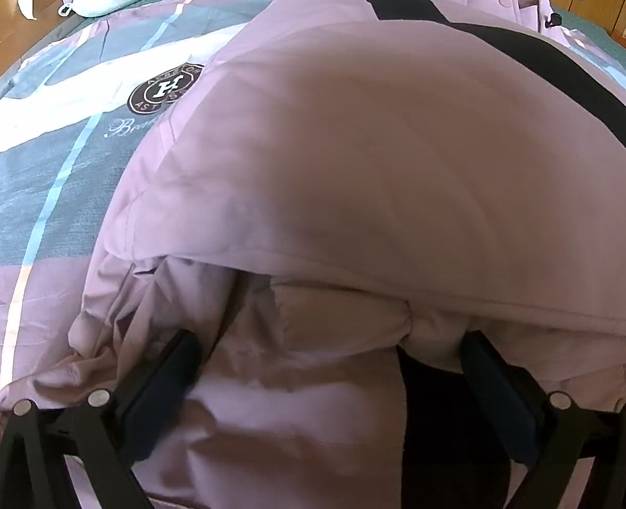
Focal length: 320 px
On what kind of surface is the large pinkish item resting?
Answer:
A plaid-patterned cloth or bedspread
From the jacket @ (379, 183), how far is the surface at (196, 32) in cm? Format: JSON
Answer:
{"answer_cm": 36.2}
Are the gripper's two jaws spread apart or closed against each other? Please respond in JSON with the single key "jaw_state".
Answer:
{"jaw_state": "spread apart"}
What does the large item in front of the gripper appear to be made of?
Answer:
Woven fabric
Could you estimate how far the surface at (89, 443) is from the camera in cm? Format: JSON
Answer:
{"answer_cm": 4.6}
